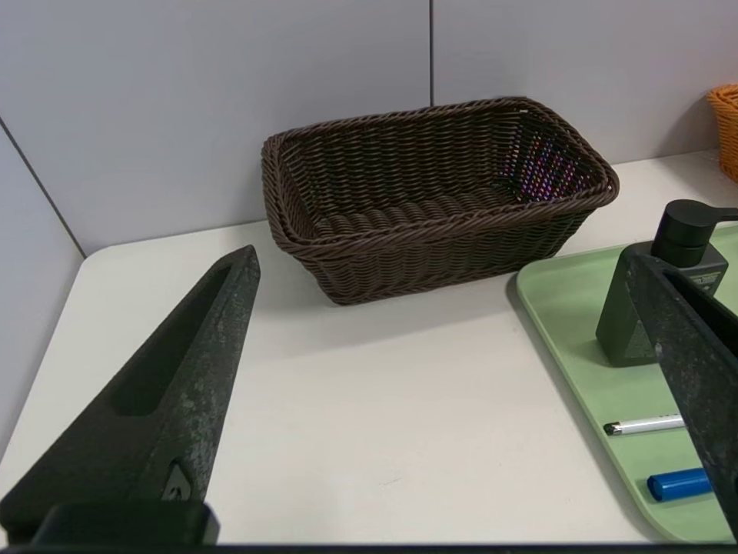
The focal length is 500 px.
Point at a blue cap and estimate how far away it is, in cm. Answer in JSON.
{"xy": [685, 483], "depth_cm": 30.7}
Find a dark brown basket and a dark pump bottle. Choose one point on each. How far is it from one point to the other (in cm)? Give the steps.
Dark brown basket: at (422, 198), depth ~ 56.7 cm
Dark pump bottle: at (682, 247), depth ~ 31.9 cm
Gap across the image ~ 17.4 cm
Depth gap = 56.7 - 31.9 = 24.8 cm
Distance = sqrt(gap across the image**2 + depth gap**2) = sqrt(17.4**2 + 24.8**2) = 30.3 cm
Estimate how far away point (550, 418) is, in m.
0.36
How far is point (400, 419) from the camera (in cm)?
37.0
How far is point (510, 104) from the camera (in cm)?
52.4
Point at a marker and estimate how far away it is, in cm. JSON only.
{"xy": [668, 422], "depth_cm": 34.7}
